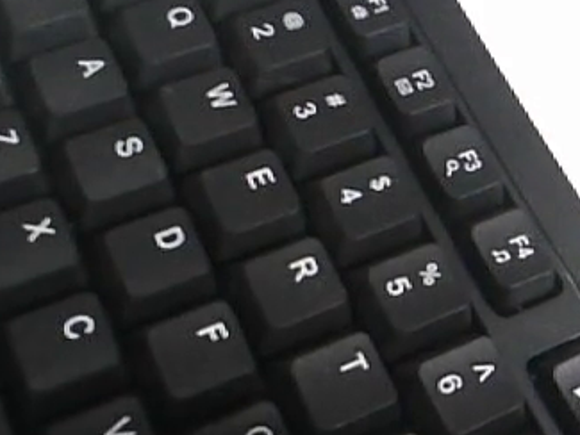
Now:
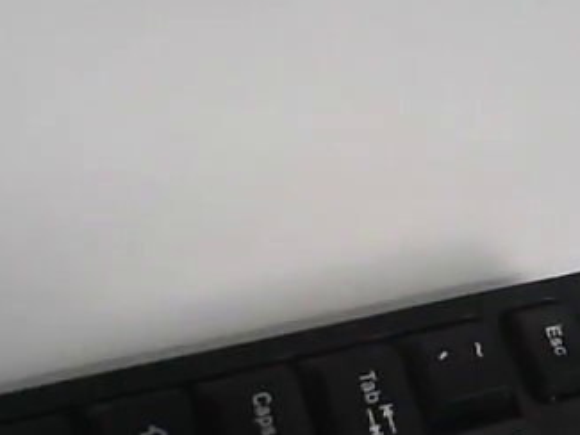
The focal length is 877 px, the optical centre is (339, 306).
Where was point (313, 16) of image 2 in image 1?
out of view
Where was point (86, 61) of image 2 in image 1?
out of view
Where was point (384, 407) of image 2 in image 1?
out of view
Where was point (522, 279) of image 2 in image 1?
out of view
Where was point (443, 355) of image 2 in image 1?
out of view
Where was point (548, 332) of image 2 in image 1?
out of view
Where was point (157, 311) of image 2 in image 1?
out of view
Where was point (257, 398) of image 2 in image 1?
out of view
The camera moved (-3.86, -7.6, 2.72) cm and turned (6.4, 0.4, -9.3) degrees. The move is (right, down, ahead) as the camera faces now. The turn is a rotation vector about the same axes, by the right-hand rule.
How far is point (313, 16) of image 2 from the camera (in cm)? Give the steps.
Same point in image 1: out of view, so can't triangulate
Estimated depth: about 21.1 cm
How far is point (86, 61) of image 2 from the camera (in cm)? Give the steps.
Same point in image 1: out of view, so can't triangulate
Estimated depth: about 19.1 cm
